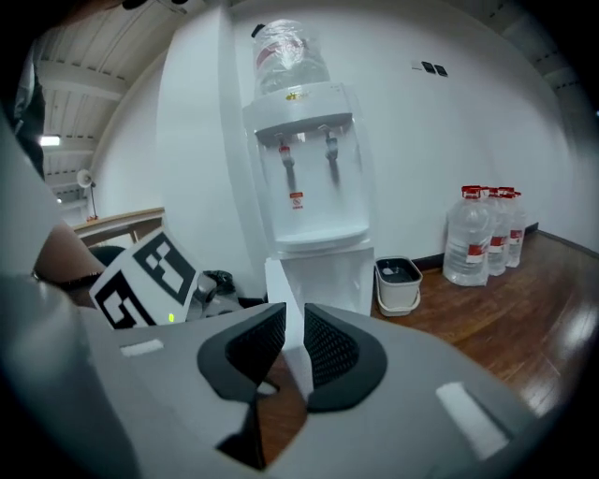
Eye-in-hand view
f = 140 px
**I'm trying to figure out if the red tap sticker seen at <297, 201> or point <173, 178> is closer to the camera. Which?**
the red tap sticker seen at <297, 201>

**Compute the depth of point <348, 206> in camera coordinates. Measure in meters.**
0.347 meters

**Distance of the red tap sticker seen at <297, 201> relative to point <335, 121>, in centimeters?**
22.3 centimeters

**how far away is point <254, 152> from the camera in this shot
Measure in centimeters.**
31.0 centimeters

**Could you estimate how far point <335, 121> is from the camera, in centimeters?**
27.7 centimeters

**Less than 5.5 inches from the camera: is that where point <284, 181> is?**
no

